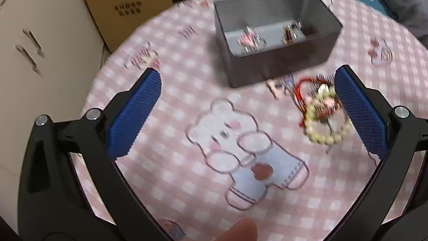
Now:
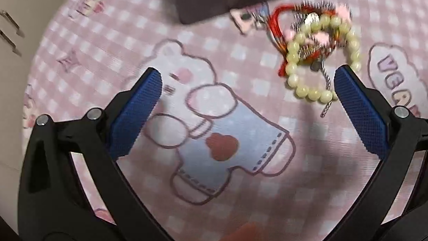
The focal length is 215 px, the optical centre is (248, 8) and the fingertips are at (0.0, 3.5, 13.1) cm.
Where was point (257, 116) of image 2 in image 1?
[285, 152]
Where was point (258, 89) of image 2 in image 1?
[286, 135]
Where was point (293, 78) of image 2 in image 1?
[309, 128]
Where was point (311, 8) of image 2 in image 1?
[323, 80]
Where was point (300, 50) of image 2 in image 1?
[314, 110]
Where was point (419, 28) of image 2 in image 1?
[402, 91]
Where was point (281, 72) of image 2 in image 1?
[301, 124]
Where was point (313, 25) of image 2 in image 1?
[324, 93]
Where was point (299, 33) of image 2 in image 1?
[314, 98]
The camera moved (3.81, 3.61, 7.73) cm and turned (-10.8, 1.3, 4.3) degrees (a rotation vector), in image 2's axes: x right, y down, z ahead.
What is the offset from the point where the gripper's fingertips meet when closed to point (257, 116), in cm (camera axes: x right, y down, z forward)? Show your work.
Match in image 1: (285, 152)
Lens distortion: too large to triangulate
Depth by eye ≈ 13.6 cm
Right of the camera ≈ 0.7 cm
Down from the camera ≈ 7.5 cm
From the fingertips = (right, down, depth) − fingertips = (0.7, 7.5, 13.6) − (0.0, 3.5, 13.1) = (0.7, 4.0, 0.5) cm
Between the fingers? no
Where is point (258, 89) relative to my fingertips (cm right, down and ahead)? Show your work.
Match in image 1: (286, 135)
Lens distortion: too large to triangulate
Depth by eye ≈ 14.9 cm
Right of the camera ≈ 0.7 cm
Down from the camera ≈ 6.0 cm
From the fingertips = (right, down, depth) − fingertips = (0.7, 6.0, 14.9) − (0.0, 3.5, 13.1) = (0.7, 2.5, 1.8) cm
Between the fingers? no
